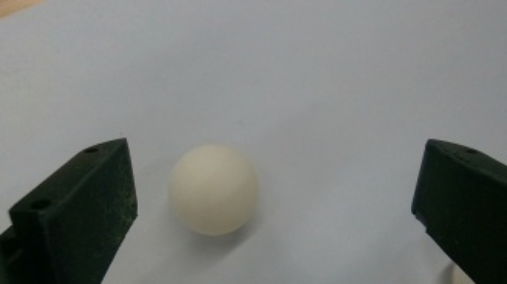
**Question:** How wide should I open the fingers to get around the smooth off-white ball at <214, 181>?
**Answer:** The true width of the smooth off-white ball at <214, 181> is 39 mm.

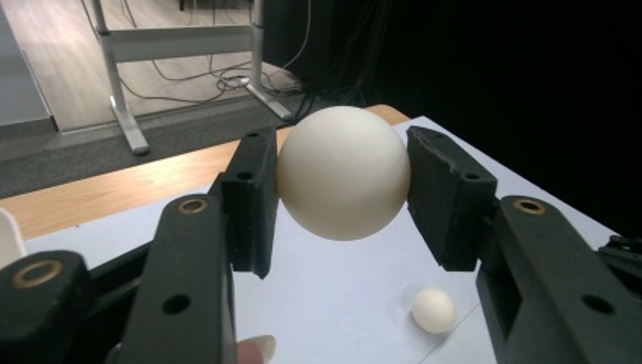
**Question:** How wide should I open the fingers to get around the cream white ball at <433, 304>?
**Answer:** The true width of the cream white ball at <433, 304> is 39 mm.

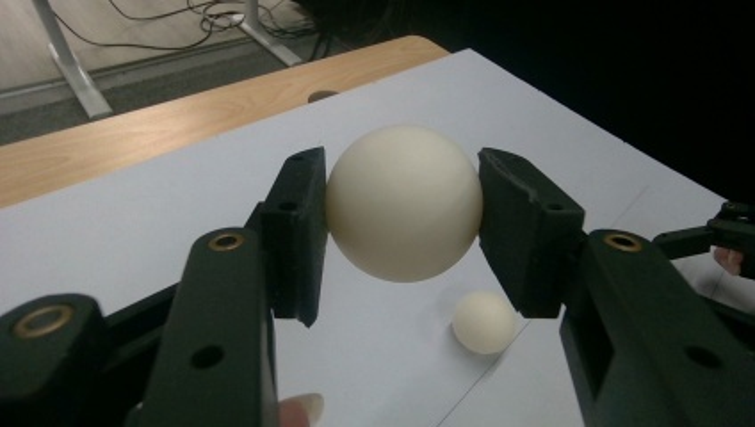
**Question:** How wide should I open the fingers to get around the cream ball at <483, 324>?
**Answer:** The true width of the cream ball at <483, 324> is 39 mm.

